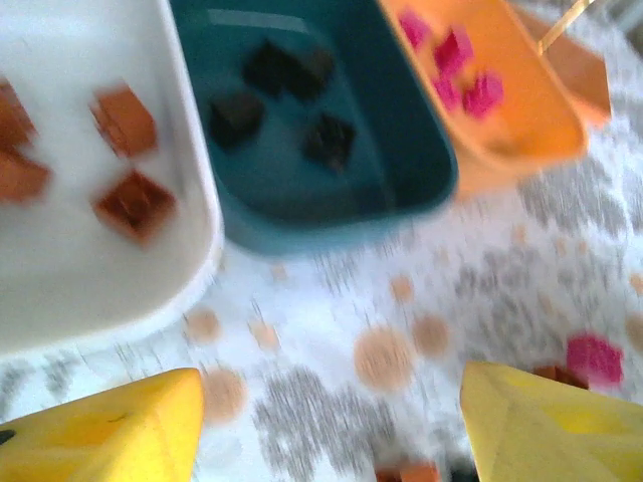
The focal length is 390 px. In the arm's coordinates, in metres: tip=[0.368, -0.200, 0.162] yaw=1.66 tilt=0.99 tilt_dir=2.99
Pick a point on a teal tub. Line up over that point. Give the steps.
Teal tub: pixel (284, 205)
Where the gripper would land: (242, 423)
Gap right in the picture ≈ 0.015 m
Gap up in the picture ≈ 0.138 m
Picture right, in the arm's axes = (cos(yaw), sin(yaw)) = (cos(1.66), sin(1.66)) = (-0.089, 0.996)
Picture up, in the arm's axes = (-sin(yaw), cos(yaw)) = (-0.996, -0.089)
Move = gap right × picture right + gap up × picture up = 0.015 × (-0.089, 0.996) + 0.138 × (-0.996, -0.089) = (-0.139, 0.003) m
Goal = tip + move = (0.368, -0.200) + (-0.139, 0.003) = (0.229, -0.197) m
Distance to move = √((-0.139)² + 0.003²) = 0.139 m
Already lined up (within 0.02 m)? 0.139 ≥ 0.02, so no
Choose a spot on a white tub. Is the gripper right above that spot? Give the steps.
White tub: pixel (78, 288)
Where the gripper would land: (242, 423)
Gap right in the picture ≈ -0.095 m
Gap up in the picture ≈ 0.065 m
Picture right, in the arm's axes = (cos(yaw), sin(yaw)) = (cos(1.66), sin(1.66)) = (-0.089, 0.996)
Picture up, in the arm's axes = (-sin(yaw), cos(yaw)) = (-0.996, -0.089)
Move = gap right × picture right + gap up × picture up = -0.095 × (-0.089, 0.996) + 0.065 × (-0.996, -0.089) = (-0.056, -0.100) m
Goal = tip + move = (0.368, -0.200) + (-0.056, -0.100) = (0.312, -0.300) m
Distance to move = √((-0.056)² + (-0.100)²) = 0.115 m
Lined up (within 0.02 m)? 0.115 ≥ 0.02, so no
